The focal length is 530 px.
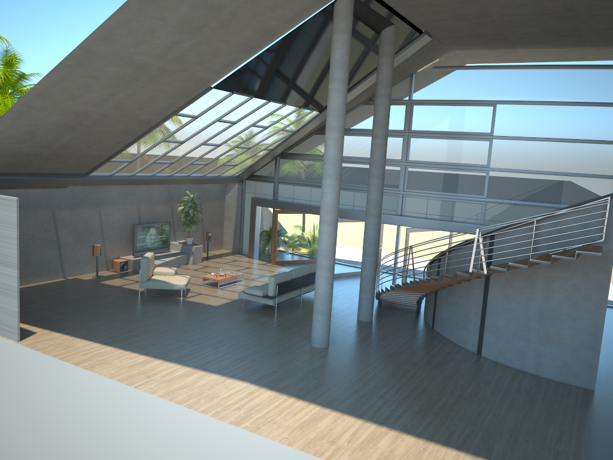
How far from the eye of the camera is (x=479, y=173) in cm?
1523

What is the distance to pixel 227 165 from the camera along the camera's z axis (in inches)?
695

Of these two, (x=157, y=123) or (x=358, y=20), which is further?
(x=157, y=123)

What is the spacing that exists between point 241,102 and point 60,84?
4.60 m

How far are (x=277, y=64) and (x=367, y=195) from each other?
363cm

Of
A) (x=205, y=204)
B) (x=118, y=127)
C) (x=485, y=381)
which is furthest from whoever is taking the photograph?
(x=205, y=204)

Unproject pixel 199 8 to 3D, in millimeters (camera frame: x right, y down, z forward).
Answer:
(-1760, -3654, 8746)

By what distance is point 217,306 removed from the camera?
13308mm

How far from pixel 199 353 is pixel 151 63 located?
5.52 m

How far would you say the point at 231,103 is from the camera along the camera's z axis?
12939 mm

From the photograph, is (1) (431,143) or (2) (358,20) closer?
(2) (358,20)

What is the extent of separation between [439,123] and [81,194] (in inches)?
418

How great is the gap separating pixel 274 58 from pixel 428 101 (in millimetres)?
5994

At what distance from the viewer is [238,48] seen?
1053 cm

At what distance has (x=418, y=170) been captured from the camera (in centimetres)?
1603

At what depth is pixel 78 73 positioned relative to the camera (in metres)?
9.31

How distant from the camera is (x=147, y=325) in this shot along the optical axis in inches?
456

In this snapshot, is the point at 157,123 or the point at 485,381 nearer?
the point at 485,381

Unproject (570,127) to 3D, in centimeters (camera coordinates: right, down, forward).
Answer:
(707, -273, 1420)

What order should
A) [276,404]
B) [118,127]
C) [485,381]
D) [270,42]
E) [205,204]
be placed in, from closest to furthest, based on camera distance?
[276,404] < [485,381] < [270,42] < [118,127] < [205,204]

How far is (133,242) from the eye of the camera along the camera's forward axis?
16741 millimetres

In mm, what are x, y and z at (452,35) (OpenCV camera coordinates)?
(3654, -4885, 13309)

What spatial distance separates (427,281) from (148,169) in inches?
349
